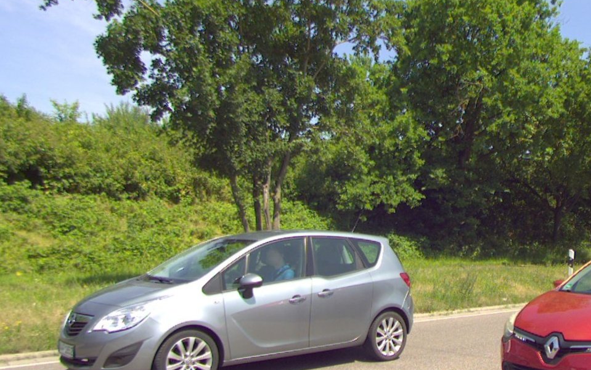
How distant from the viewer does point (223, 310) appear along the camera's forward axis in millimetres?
6248

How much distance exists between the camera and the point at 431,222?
28.2 m

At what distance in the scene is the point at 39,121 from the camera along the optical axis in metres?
24.8

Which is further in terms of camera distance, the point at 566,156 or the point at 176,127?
the point at 566,156

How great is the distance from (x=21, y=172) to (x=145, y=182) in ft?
12.8

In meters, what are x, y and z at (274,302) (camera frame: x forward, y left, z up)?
(6.52, 0.21, -1.20)

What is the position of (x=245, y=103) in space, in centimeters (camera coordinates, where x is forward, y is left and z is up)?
(1160, 87, 142)

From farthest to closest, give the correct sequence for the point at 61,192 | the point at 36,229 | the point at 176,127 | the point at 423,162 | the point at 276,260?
the point at 423,162 > the point at 61,192 > the point at 36,229 > the point at 176,127 > the point at 276,260

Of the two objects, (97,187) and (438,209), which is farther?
(438,209)

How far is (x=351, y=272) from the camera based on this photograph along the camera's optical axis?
7.23 m

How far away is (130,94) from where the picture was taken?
12.4 metres

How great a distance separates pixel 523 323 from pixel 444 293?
7.80 meters

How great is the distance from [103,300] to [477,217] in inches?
1144

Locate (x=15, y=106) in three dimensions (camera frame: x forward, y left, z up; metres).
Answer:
(23.64, 9.83, 2.59)

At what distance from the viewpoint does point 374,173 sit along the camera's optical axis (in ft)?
80.7

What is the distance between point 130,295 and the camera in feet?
19.6

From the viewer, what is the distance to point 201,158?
1266 centimetres

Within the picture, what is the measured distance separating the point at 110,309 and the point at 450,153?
23.2 meters

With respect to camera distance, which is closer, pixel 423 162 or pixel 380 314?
pixel 380 314

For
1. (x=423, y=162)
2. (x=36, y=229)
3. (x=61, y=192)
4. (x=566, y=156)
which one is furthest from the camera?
(x=566, y=156)

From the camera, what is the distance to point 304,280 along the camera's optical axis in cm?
681

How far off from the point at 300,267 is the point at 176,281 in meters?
1.34

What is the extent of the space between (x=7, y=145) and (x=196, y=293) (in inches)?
658
